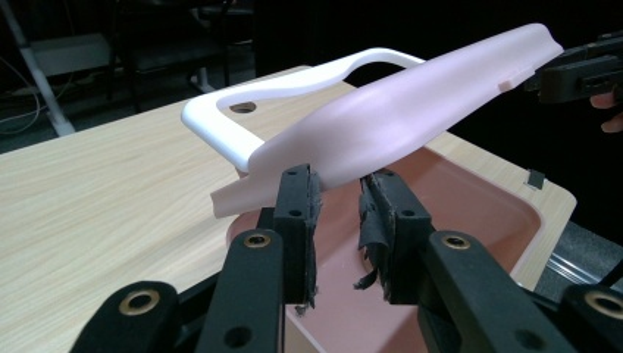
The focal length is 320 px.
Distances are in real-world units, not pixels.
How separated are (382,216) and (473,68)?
0.312 feet

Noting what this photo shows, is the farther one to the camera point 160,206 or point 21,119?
point 21,119

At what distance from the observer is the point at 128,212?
1.257 feet

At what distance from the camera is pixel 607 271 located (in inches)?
46.10

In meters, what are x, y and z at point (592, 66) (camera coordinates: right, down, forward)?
(0.180, -0.070, 0.202)

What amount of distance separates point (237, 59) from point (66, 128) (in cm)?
124.7

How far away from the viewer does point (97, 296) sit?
0.992 ft

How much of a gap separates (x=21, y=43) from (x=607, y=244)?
2445mm

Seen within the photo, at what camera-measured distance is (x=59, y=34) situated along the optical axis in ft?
5.35

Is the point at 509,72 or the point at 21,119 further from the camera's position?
the point at 21,119

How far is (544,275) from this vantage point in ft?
3.75

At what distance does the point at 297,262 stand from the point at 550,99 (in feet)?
0.76

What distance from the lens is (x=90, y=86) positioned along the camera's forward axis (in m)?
1.81

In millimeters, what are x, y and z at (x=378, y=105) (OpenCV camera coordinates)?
(19, -21, 92)

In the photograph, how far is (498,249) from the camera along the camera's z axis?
0.932ft

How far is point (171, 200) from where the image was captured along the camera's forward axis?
0.40 metres

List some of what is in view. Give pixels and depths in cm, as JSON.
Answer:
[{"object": "lid", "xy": [412, 119], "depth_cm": 9.6}]

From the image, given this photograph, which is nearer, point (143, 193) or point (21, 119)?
point (143, 193)
